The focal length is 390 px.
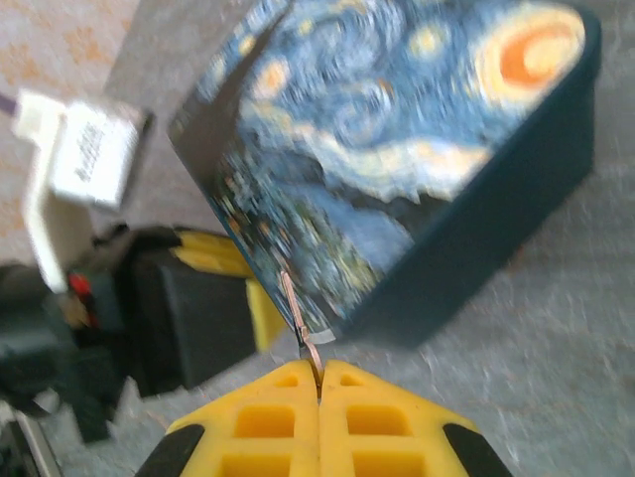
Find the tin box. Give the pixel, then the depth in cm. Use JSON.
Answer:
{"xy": [397, 149], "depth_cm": 13.0}

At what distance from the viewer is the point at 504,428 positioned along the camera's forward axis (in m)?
0.156

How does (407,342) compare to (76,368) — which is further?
(407,342)

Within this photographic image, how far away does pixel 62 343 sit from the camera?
0.135 m

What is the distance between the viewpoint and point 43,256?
0.145m

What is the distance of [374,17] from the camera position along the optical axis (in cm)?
15.4

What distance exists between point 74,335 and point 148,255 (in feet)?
0.136

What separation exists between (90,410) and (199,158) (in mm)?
121

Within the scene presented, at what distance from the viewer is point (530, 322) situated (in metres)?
0.160

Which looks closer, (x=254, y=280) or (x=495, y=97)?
(x=495, y=97)

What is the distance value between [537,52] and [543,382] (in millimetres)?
121

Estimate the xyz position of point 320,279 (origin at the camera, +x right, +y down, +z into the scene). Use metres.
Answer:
(0.000, 0.015, 0.133)

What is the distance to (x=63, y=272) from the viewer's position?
0.150 m

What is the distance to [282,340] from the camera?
238 millimetres

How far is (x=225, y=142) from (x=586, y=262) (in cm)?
16.6

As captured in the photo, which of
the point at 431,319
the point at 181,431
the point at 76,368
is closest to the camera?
the point at 181,431

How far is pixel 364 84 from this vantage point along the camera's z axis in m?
0.147

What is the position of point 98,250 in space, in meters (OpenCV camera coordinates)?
(-0.099, 0.007, 0.171)

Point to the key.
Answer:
(310, 343)
